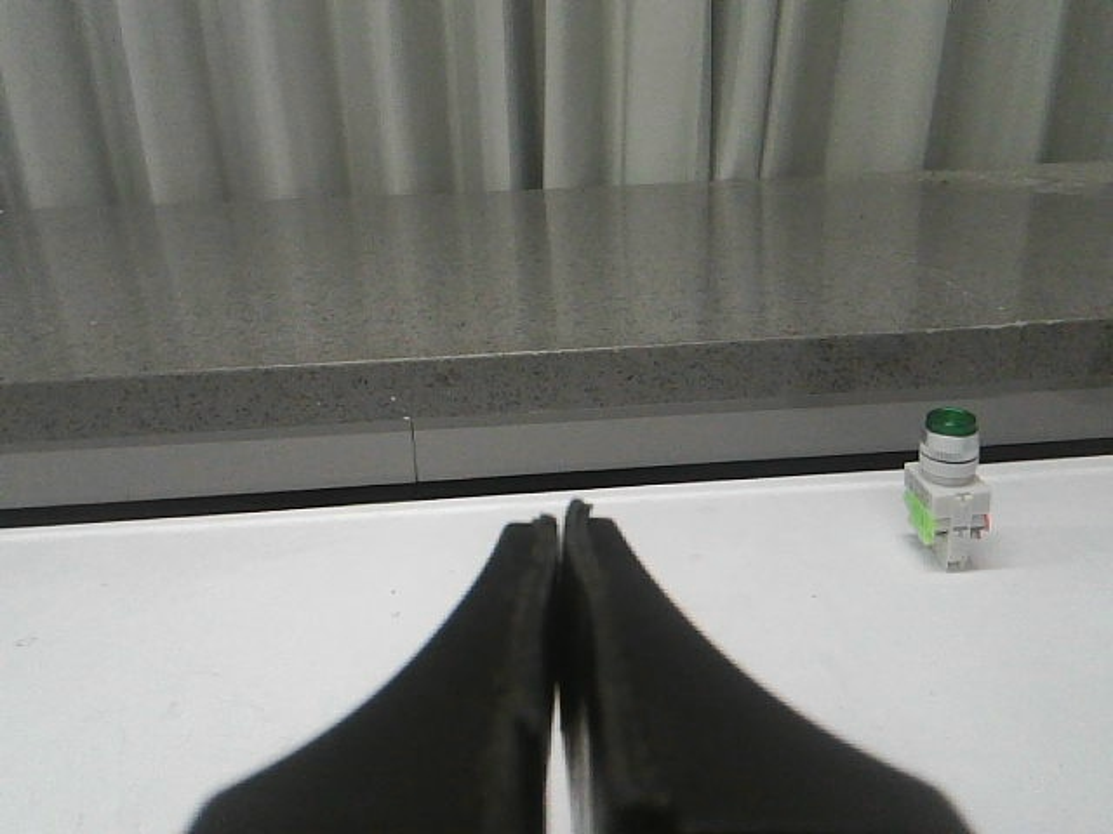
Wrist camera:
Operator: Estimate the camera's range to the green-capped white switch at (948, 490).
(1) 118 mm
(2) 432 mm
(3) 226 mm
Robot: (2) 432 mm
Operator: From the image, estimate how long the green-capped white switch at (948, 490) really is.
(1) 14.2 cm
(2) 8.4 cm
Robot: (2) 8.4 cm
